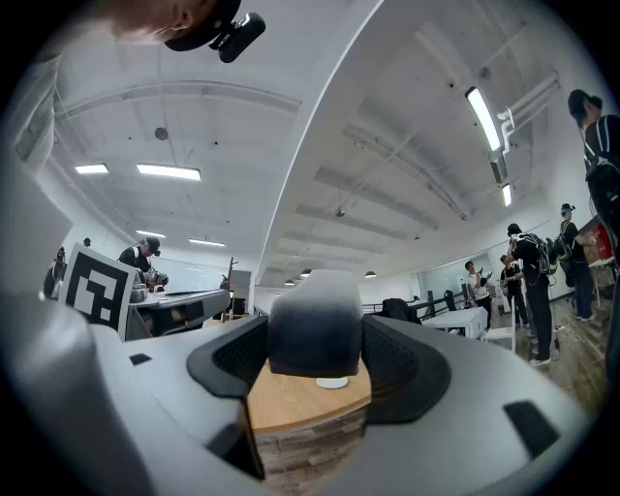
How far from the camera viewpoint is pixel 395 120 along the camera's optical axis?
1.58m

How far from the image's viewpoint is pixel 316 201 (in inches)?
146.96

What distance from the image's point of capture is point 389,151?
1.97 meters

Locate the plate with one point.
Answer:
(331, 383)

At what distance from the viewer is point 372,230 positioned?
16.017ft

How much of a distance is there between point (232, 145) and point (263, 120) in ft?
2.55

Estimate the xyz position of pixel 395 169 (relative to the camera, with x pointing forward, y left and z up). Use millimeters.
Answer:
(2598, -1705, 1614)

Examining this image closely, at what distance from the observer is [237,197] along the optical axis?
3.51 meters

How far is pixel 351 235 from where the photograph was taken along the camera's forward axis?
216.10 inches

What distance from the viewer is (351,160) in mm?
2515

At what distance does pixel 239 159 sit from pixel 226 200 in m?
1.50

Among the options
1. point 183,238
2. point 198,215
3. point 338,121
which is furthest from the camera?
point 183,238

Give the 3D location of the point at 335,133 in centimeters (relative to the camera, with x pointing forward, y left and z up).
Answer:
(80.3, -14.5, 73.3)

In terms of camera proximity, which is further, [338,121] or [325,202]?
[325,202]

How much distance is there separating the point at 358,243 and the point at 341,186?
3.62m

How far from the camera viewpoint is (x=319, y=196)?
3.55 m

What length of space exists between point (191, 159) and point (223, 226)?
9.363 ft

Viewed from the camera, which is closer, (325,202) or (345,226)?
(325,202)
